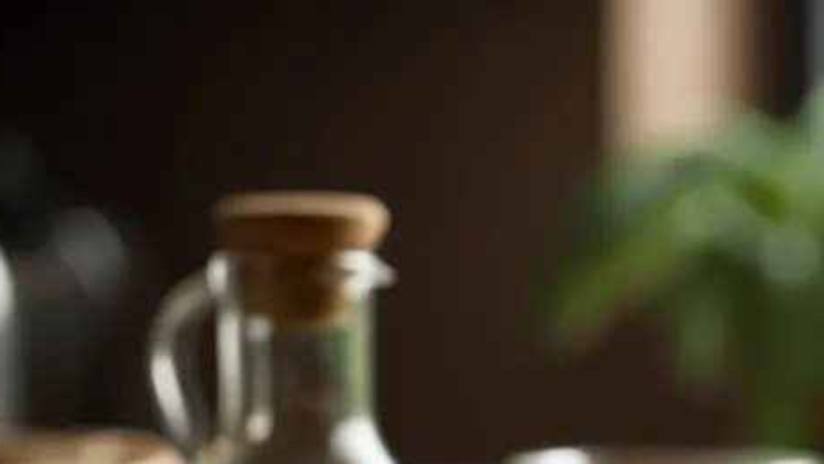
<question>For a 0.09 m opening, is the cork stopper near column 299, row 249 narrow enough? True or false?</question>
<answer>True</answer>
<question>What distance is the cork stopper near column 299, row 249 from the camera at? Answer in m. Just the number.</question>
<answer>1.30</answer>
